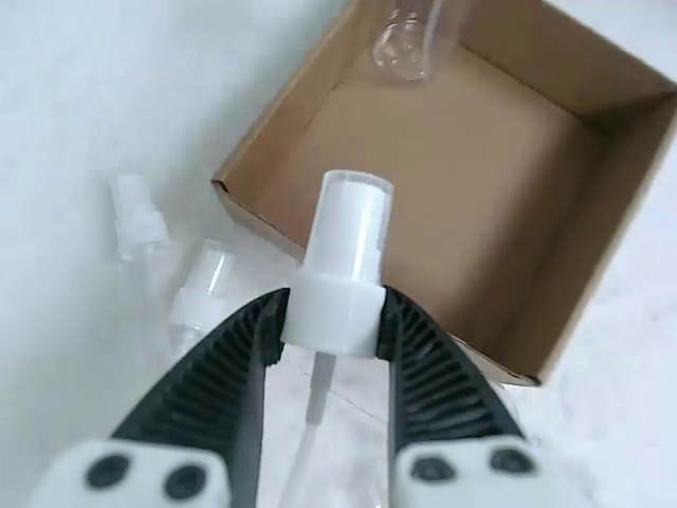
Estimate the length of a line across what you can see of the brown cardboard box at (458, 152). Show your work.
Real size ≈ 15.1 cm
Edges: (306, 59), (613, 248)
Apparent size = √((613 − 306)² + (248 − 59)²) = 361 px
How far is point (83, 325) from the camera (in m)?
0.22
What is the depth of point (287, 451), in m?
0.21
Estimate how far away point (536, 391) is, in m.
0.23
